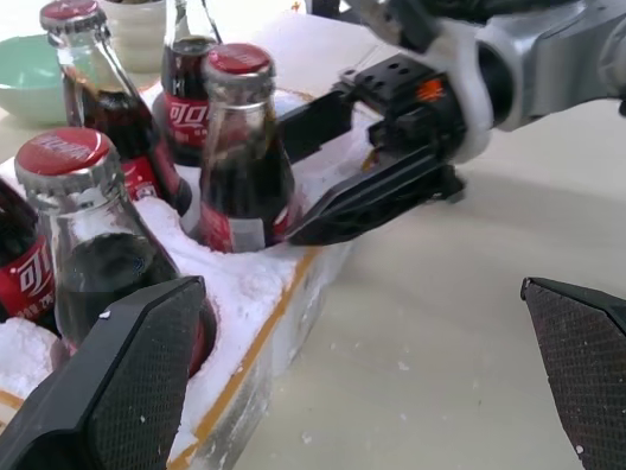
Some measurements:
| farther object (the surface at [134, 461] | the surface at [267, 176]) | The surface at [267, 176] |
| farther object (the surface at [358, 394] | the surface at [286, 237]) | The surface at [358, 394] |
| farther object (the surface at [173, 109] | the surface at [261, 380]) | The surface at [173, 109] |
| viewer distance to the surface at [138, 354] | 2.7 inches |
| d(the surface at [261, 380], the surface at [134, 461]) | 6.4 inches |
| line length the surface at [173, 109] to the surface at [358, 394] | 8.3 inches |
| the surface at [286, 237] ↔ the surface at [138, 354] distance | 6.5 inches |
